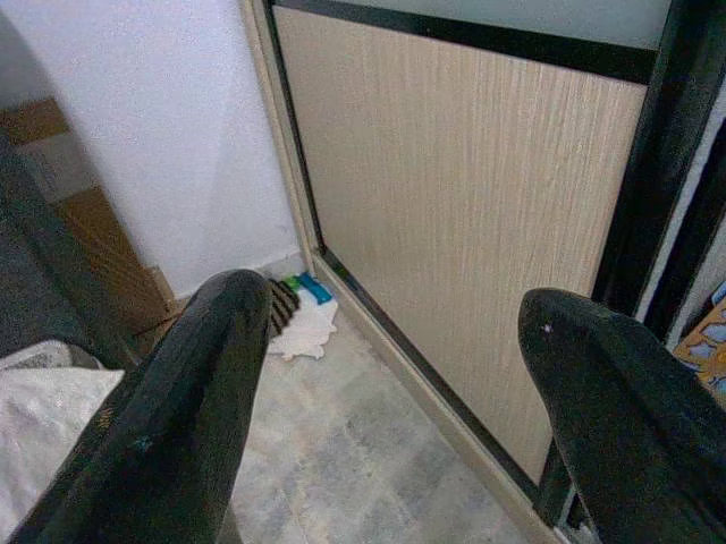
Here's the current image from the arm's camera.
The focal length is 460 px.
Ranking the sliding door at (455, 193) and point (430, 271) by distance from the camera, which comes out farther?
Point (430, 271)
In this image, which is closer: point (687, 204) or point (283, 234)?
Point (687, 204)
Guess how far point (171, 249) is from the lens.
983 mm
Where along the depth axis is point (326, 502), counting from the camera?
722 mm
